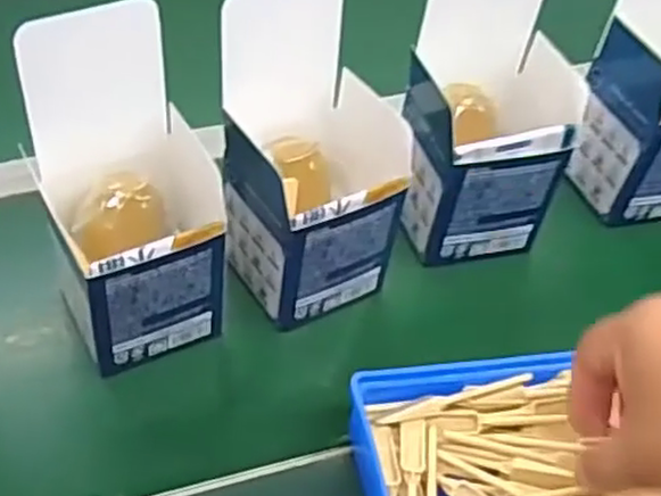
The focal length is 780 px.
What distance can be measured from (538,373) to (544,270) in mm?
147

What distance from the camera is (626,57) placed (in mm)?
553

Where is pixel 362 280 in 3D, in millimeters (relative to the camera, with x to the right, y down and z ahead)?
(19, 21, 507)

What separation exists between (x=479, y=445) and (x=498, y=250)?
168mm

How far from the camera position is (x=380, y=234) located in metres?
0.481

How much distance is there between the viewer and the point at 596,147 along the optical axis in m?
0.595

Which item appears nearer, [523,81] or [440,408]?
[440,408]

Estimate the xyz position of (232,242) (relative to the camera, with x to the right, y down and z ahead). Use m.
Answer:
(-0.064, -0.003, 0.503)

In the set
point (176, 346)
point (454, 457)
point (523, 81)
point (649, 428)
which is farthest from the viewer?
point (523, 81)

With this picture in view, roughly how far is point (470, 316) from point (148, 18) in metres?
0.297

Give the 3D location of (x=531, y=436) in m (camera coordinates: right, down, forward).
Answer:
(0.105, 0.100, 0.436)

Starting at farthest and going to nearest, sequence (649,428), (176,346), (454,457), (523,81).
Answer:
1. (523,81)
2. (176,346)
3. (454,457)
4. (649,428)

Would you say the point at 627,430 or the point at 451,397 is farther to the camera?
the point at 451,397

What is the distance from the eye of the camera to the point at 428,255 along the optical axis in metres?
0.542

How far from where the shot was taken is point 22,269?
18.79 inches

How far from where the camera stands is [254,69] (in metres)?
0.448

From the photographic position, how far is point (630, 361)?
0.332m

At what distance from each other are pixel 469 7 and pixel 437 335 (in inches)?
8.44

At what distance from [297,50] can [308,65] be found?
0.55 inches

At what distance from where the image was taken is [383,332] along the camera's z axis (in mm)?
546

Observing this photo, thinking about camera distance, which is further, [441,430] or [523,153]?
[523,153]

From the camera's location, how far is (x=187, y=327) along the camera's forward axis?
0.460 m

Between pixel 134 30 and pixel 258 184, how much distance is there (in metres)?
0.107
